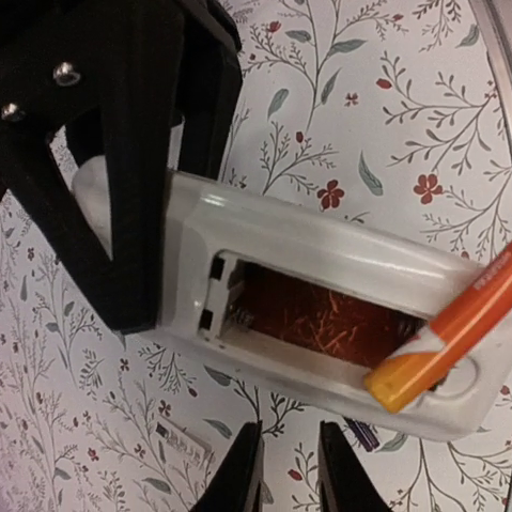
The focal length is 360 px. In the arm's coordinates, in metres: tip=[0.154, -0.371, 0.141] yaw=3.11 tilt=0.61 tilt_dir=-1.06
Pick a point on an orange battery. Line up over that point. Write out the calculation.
Orange battery: at (405, 374)
Where the gripper would land: (364, 350)
Offset right in the picture ≈ 0.030 m
Offset up in the picture ≈ 0.025 m, after correcting for the viewing angle (in raw pixels, the point is below the landing spot)
Picture right, in the arm's axes = (cos(yaw), sin(yaw)) = (cos(3.11), sin(3.11)) = (-1.000, 0.032)
Picture up, in the arm's axes = (-sin(yaw), cos(yaw)) = (-0.032, -1.000)
Move = offset right * picture right + offset up * picture up = 0.030 * (-1.000, 0.032) + 0.025 * (-0.032, -1.000) = (-0.031, -0.024) m
New position = tip + move = (0.154, -0.371) + (-0.031, -0.024) = (0.123, -0.395) m
Distance to move = sqrt((-0.031)^2 + (-0.024)^2) = 0.039 m
Lined up before moving (within 0.02 m)? 0.039 >= 0.02, so no
